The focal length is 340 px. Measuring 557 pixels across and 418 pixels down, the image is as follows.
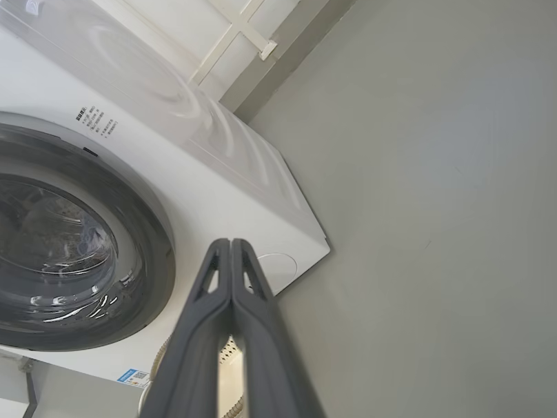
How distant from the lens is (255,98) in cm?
123.1

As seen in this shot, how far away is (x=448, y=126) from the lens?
64.0cm

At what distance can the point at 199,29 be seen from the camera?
112.6 cm

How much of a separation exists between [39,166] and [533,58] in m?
0.748

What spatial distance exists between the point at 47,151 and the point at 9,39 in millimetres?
129

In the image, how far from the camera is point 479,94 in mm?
627

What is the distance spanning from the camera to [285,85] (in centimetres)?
125.0

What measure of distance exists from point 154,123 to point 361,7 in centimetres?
96.5

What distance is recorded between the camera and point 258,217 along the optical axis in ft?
1.823

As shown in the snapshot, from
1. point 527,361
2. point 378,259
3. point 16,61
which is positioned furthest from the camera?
point 378,259

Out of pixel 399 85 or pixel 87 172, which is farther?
pixel 399 85

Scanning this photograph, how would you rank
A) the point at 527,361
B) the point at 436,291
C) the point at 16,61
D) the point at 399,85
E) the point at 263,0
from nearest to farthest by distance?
the point at 16,61 < the point at 527,361 < the point at 436,291 < the point at 399,85 < the point at 263,0

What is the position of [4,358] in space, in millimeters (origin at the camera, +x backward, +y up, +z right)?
(-1511, -758, -1360)

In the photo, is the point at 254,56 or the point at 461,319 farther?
the point at 254,56

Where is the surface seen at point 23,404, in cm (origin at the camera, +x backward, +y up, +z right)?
(-141.0, -91.2, -116.3)

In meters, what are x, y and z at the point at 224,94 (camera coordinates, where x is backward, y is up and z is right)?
(-1.305, 0.452, -0.211)

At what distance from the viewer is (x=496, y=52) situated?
643 millimetres

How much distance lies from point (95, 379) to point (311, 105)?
1.155 meters

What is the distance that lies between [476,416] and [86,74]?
59.6 cm

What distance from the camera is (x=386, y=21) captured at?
969mm

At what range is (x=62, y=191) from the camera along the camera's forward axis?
1.337 ft

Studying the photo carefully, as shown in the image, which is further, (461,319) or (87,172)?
(461,319)

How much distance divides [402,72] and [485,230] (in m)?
0.447
